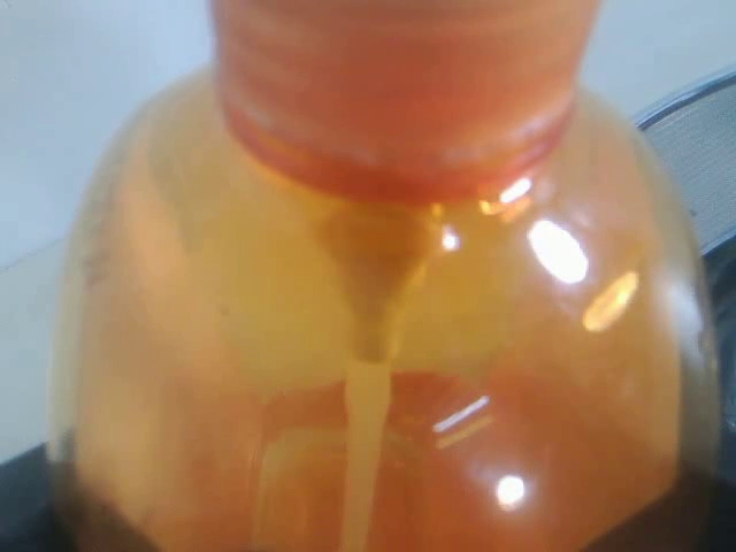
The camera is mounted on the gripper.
pixel column 634, row 67 distance from viewpoint: 36 cm.
line length pixel column 630, row 33 to pixel column 186, row 27: 31 cm.
camera-to-pixel column 59, row 148 distance: 39 cm.
distance pixel column 59, row 148 to pixel column 634, row 67: 38 cm.
measured distance pixel column 79, row 52 to pixel column 51, row 28: 2 cm.
sensor-to-pixel column 630, row 33 distance: 39 cm.
